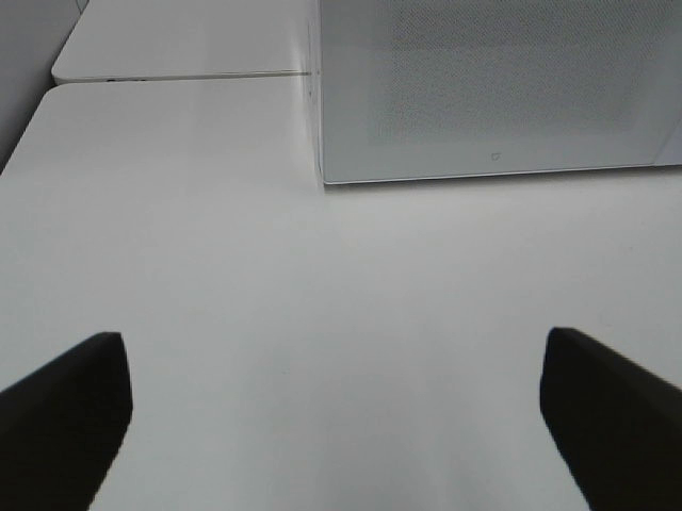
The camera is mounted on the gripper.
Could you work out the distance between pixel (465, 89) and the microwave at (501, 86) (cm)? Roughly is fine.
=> 3 centimeters.
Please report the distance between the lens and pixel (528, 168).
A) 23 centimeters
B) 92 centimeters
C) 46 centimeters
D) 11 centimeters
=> C
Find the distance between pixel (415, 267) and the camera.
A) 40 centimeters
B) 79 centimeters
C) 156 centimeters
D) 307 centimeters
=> A
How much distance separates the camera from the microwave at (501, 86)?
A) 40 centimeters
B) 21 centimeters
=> A
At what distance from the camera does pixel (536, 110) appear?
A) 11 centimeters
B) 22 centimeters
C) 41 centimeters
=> C
